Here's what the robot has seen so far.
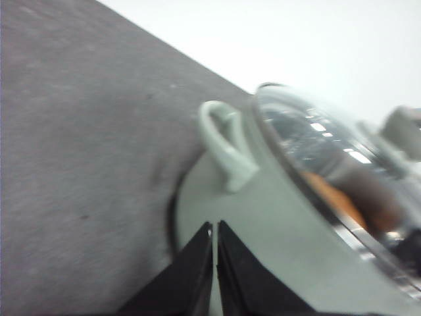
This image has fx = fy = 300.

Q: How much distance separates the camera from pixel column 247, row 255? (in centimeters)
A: Roughly 9.5 centimetres.
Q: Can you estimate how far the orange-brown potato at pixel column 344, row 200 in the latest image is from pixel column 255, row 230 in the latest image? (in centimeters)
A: Roughly 13.6 centimetres.
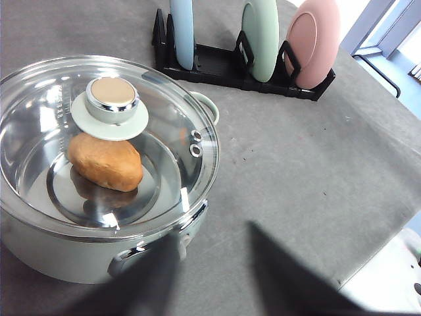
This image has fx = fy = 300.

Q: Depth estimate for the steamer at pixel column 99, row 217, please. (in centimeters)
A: Roughly 37.2 centimetres.
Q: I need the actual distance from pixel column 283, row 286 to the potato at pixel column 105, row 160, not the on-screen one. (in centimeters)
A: Roughly 29.8 centimetres.
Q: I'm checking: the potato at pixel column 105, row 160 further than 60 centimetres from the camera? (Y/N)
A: N.
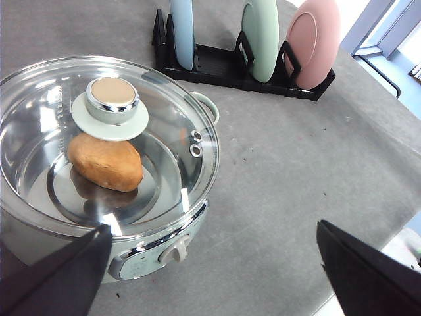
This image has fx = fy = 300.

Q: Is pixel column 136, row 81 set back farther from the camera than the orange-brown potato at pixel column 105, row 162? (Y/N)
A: Y.
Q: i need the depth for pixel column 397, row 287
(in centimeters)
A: Roughly 7.7 centimetres.
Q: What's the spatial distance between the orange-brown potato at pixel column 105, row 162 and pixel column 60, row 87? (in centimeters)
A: Roughly 11.0 centimetres.
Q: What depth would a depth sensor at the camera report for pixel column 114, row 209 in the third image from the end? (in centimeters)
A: Roughly 26.4 centimetres.
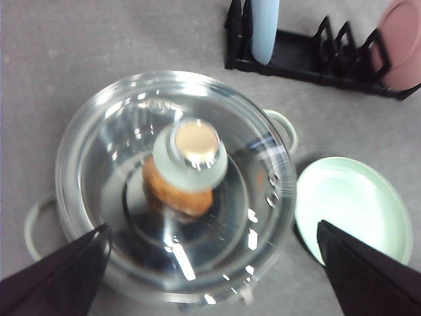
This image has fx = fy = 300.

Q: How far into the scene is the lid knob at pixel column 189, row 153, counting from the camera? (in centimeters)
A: Roughly 25.6 centimetres.
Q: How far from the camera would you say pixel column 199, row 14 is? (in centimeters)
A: Roughly 62.8 centimetres.
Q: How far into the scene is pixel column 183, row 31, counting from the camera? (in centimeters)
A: Roughly 59.3 centimetres.
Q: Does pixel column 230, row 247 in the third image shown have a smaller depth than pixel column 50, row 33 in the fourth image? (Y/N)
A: Y.
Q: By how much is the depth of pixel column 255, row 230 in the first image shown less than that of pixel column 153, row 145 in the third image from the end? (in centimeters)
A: 25.1 centimetres.
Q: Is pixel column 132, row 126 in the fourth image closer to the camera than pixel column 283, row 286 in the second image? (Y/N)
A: N.
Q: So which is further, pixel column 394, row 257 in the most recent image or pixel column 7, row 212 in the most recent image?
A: Pixel column 394, row 257 in the most recent image.
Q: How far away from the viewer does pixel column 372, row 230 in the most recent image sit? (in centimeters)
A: Roughly 50.1 centimetres.
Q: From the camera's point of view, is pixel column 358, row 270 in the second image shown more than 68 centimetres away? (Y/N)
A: N.
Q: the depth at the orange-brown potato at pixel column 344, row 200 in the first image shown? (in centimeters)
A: Roughly 28.3 centimetres.
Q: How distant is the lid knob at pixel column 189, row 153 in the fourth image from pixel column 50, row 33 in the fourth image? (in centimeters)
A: Roughly 42.1 centimetres.
